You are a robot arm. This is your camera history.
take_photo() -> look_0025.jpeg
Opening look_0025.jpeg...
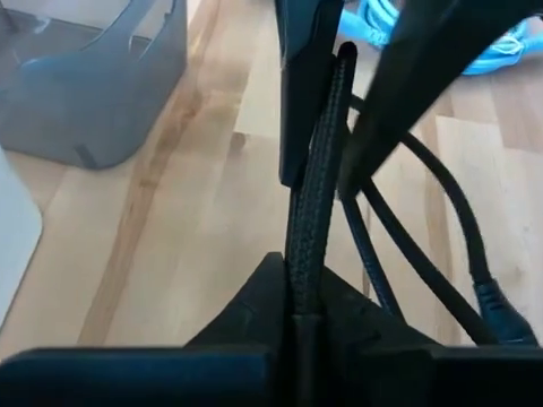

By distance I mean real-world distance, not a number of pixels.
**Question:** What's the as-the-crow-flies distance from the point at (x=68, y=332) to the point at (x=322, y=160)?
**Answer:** Around 5.7 in.

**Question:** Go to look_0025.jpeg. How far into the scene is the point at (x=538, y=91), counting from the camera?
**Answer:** It's roughly 10.8 in from the lens.

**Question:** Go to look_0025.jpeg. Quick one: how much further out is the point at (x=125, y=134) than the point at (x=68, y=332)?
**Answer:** The point at (x=125, y=134) sits 1.6 in further back.

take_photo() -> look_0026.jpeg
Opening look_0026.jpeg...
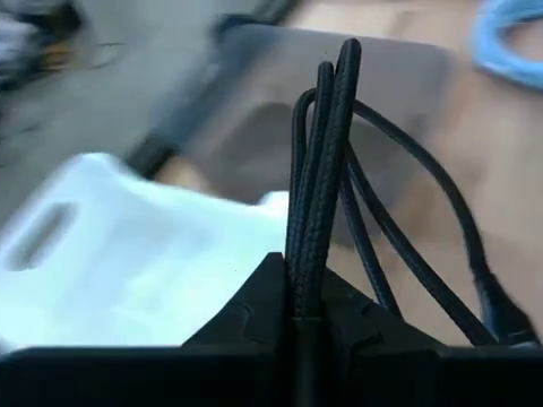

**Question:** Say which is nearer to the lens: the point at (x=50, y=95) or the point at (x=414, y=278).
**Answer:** The point at (x=414, y=278) is closer to the camera.

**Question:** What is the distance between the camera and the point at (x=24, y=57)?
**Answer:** Around 103.4 in.

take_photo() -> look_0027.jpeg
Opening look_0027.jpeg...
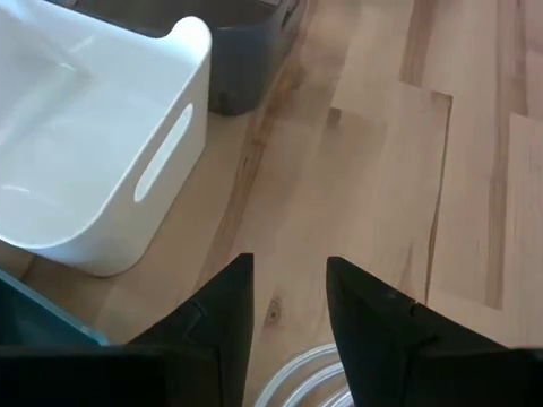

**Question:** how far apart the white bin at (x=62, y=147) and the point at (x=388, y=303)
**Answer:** Estimated: 9.4 in.

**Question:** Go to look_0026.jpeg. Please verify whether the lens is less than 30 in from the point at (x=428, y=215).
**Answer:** yes

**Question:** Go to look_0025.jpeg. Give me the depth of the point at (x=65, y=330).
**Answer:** Looks like 6.4 in.

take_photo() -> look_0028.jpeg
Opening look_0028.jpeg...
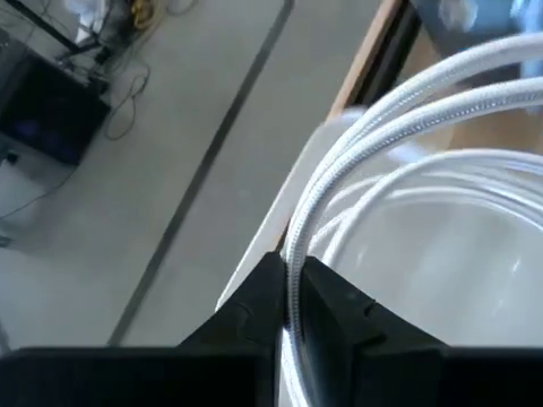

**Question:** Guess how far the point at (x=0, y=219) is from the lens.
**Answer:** 100.0 in.

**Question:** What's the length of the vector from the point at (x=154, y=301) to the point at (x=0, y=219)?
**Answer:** roughly 71.8 in

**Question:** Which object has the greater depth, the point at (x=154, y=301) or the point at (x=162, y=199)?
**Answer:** Farther: the point at (x=162, y=199)

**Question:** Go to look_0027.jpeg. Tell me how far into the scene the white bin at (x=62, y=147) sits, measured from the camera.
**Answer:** The white bin at (x=62, y=147) sits about 9.4 in away.

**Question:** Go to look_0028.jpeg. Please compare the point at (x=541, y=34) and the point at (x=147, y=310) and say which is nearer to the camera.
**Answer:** That's the point at (x=541, y=34).

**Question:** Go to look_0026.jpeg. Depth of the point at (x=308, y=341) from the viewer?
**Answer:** I'd estimate 2.9 in.

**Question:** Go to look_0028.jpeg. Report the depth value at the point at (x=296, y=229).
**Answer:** I'd say 4.1 in.

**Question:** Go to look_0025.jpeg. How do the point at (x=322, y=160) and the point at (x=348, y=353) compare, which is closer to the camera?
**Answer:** The nearer one is the point at (x=348, y=353).

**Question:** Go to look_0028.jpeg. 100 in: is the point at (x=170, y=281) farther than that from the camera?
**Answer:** no

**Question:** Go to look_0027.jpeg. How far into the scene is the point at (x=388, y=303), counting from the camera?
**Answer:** Roughly 3.0 in from the viewpoint.

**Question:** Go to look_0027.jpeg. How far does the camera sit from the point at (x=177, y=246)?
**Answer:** It's about 8.6 in away.

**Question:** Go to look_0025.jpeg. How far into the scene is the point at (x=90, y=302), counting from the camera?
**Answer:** Roughly 6.7 in.

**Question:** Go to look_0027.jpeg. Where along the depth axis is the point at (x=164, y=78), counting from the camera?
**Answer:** That's 9.1 in.

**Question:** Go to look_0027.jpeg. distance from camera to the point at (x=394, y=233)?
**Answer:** 9.2 in from the camera.

